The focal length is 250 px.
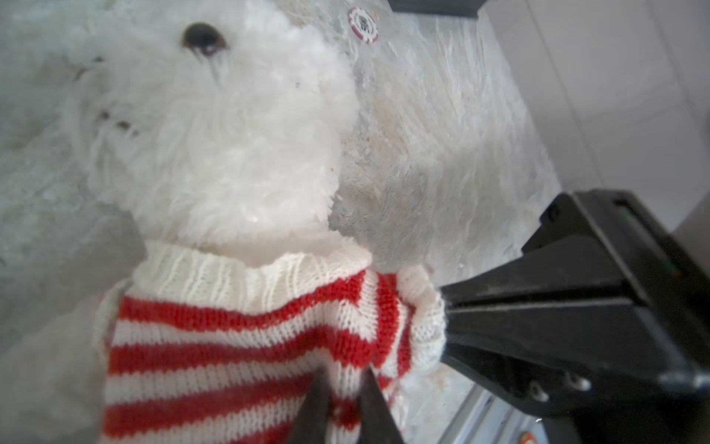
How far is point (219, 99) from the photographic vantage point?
0.094m

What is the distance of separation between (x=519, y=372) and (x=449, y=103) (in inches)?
13.66

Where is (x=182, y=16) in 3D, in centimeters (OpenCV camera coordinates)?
(-6.2, -7.9, 9.6)

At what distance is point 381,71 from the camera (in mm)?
291

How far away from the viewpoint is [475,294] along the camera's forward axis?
0.295ft

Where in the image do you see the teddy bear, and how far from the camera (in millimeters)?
[215, 147], 92 millimeters

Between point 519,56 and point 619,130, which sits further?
point 519,56

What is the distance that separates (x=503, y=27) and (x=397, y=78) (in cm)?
42.3

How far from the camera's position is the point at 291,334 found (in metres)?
0.086

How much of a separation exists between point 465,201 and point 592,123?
1.306 ft

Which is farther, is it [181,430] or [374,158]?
[374,158]

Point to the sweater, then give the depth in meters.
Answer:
(230,326), 0.083 meters

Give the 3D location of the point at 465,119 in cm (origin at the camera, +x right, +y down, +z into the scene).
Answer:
(18.1, -16.1, 36.6)

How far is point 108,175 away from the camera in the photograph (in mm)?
92

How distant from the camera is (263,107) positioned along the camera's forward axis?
0.101 metres

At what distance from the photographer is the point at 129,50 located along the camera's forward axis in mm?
89

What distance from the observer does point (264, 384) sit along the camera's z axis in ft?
0.288

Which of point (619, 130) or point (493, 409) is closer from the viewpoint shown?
point (493, 409)

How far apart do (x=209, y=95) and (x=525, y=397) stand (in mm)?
168
